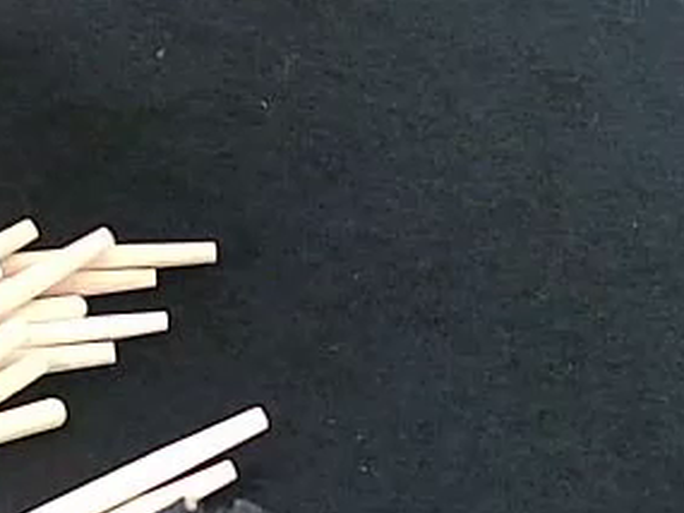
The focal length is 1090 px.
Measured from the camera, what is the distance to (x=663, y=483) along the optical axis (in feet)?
0.697

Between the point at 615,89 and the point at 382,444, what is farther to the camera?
the point at 615,89

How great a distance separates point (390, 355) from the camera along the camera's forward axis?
0.222 metres

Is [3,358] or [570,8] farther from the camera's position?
[570,8]

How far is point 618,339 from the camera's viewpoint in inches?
9.04

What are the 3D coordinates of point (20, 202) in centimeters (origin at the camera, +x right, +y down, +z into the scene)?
(-6.9, -1.2, 23.3)

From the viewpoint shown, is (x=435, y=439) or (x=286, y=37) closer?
(x=435, y=439)

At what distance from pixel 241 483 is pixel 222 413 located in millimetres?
15

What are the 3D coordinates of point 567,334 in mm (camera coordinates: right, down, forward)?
(47, 16, 229)

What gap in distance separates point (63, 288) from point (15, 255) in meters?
0.013

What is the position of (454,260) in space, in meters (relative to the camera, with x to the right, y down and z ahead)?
(0.024, 0.001, 0.237)

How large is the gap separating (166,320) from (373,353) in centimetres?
4.3

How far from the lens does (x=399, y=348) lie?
0.223m

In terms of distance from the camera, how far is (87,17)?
0.871 feet

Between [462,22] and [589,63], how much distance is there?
0.032 m

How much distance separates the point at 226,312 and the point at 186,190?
3.2cm

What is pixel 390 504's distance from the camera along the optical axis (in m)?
0.203

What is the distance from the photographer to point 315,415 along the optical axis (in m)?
0.212

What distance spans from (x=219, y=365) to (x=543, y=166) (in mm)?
90

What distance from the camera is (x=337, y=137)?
25.2 centimetres

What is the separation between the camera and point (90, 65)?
257 millimetres
